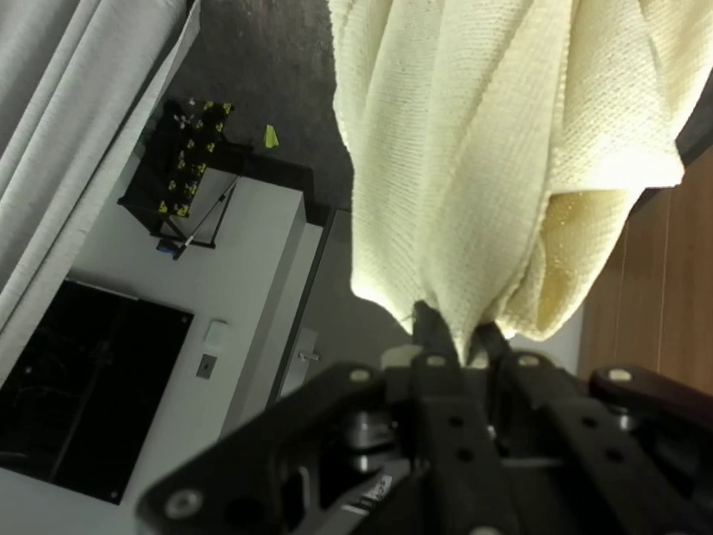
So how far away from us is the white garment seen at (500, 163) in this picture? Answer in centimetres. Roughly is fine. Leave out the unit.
14
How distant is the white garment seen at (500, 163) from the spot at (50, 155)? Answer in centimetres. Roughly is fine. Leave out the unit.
206
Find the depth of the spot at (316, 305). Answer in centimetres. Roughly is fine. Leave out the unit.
344
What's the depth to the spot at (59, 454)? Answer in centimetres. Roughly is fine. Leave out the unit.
264
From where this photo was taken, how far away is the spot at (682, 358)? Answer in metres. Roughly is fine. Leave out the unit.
1.86
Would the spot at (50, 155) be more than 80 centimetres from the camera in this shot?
Yes.
